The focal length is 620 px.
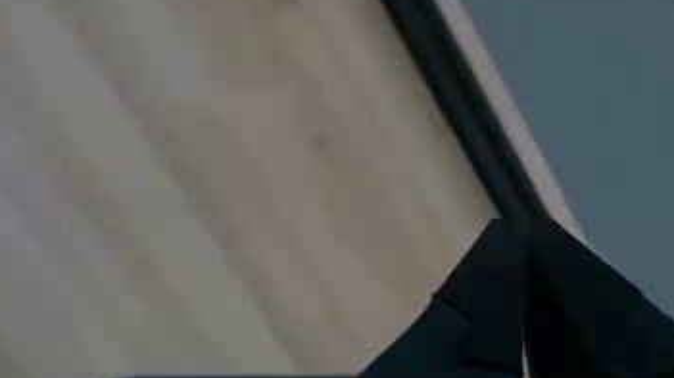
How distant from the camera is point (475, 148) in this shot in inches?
13.24

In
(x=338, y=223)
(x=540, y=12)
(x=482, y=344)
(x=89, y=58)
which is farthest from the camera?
(x=540, y=12)

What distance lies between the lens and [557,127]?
51.74 inches

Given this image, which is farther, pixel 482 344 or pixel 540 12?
pixel 540 12

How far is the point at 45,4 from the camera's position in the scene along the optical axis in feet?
0.955

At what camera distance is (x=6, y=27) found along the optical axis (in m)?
0.289

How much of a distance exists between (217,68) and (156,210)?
0.072 m

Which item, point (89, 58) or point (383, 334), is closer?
point (89, 58)

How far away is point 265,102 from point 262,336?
11.4cm

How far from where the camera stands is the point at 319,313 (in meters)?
0.326

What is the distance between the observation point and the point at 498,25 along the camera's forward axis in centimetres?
127.4

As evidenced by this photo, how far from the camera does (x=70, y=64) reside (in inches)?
11.61

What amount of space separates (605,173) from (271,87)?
3.995ft

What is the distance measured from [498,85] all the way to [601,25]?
1170 mm

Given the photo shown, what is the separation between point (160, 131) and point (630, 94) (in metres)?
1.315

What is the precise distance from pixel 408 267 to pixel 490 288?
0.262m

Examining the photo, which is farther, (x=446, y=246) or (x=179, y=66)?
(x=446, y=246)

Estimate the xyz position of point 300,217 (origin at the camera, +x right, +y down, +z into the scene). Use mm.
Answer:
(-17, 14, 322)

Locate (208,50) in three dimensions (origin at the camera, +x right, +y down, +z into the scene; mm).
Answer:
(-60, -66, 308)

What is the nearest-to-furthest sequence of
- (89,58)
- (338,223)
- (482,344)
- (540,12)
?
(482,344)
(89,58)
(338,223)
(540,12)

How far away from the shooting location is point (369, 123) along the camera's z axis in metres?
0.328

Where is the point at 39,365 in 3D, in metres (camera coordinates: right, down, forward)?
(-0.125, 0.075, 0.299)

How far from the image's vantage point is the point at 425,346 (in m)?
0.065
